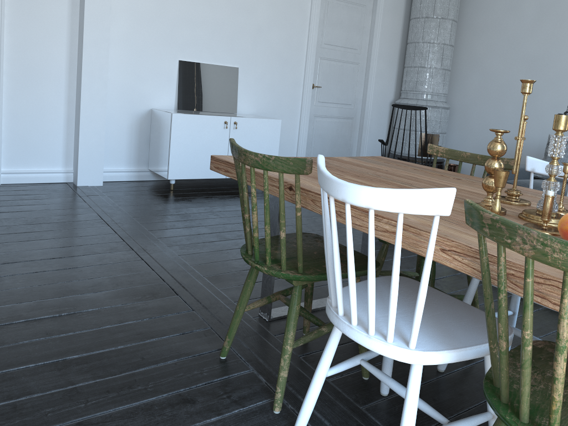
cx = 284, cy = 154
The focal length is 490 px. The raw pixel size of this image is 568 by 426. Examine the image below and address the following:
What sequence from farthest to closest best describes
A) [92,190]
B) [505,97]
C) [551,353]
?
[505,97] → [92,190] → [551,353]

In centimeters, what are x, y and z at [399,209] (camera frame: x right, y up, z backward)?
(25, -12, -106)

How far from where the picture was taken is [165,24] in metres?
4.83

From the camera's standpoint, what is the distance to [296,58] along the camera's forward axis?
578cm

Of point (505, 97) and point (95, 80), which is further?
point (505, 97)

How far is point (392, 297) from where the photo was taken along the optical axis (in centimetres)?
112

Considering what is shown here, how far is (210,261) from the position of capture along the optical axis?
284 centimetres

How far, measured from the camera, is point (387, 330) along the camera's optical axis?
1156 millimetres

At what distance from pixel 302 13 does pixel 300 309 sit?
14.9 ft

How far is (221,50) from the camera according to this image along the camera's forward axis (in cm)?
522

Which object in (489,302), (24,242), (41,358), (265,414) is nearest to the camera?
(489,302)

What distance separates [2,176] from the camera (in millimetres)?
4228

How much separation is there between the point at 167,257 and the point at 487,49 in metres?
5.09

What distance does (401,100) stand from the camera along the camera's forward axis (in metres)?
6.51

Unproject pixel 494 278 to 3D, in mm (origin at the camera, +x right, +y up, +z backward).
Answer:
(429, -253, -995)

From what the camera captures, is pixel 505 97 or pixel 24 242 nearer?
pixel 24 242

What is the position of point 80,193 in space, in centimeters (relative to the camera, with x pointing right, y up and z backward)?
(-174, -33, -416)

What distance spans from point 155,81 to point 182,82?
28 cm

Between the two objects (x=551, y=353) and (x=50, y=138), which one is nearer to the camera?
(x=551, y=353)

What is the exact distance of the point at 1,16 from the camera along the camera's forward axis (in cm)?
403

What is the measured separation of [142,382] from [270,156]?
2.92ft

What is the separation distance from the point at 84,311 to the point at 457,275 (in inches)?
83.6

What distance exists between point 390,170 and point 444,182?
0.26m
